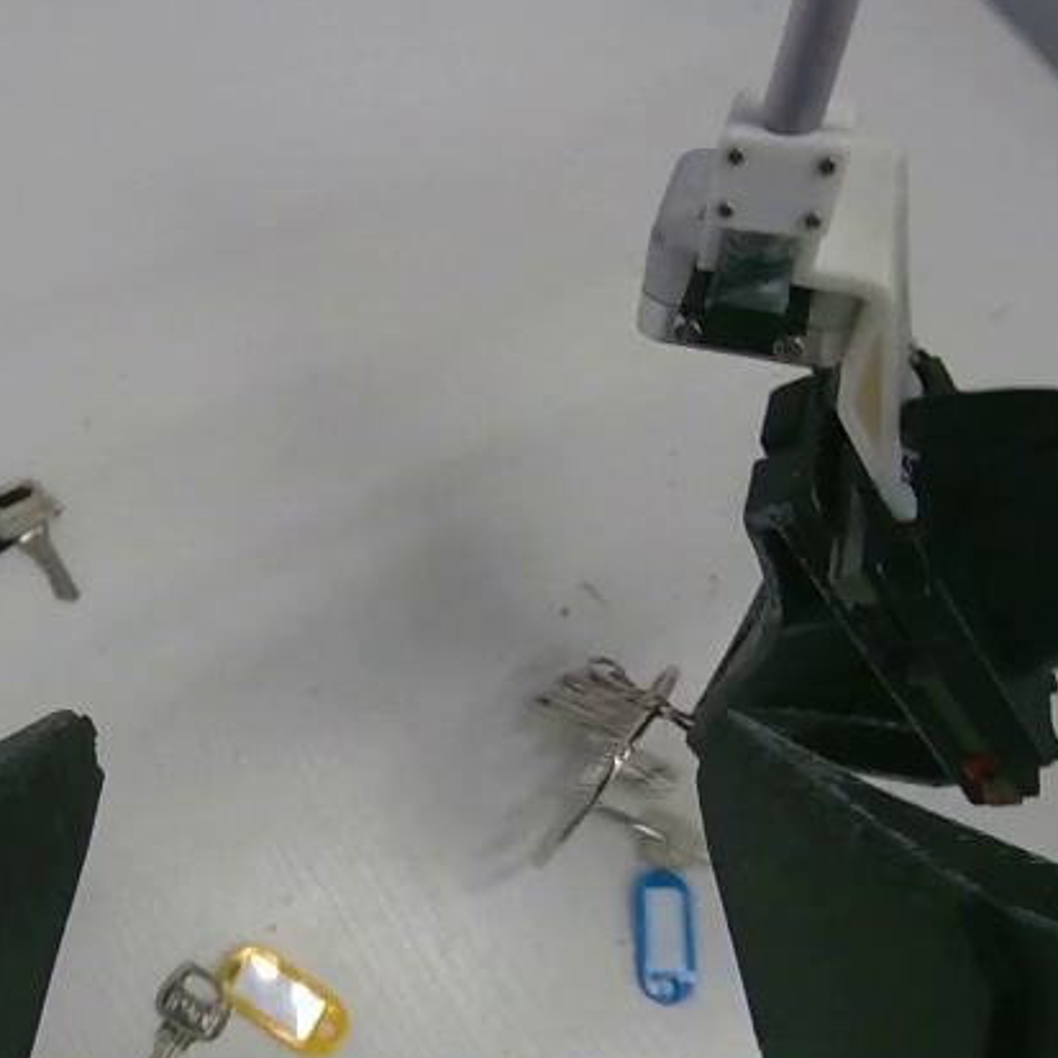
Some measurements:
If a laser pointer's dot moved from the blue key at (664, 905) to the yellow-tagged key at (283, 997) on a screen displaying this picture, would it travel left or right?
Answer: left
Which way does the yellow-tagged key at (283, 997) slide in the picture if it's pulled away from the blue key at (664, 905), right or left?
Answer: left
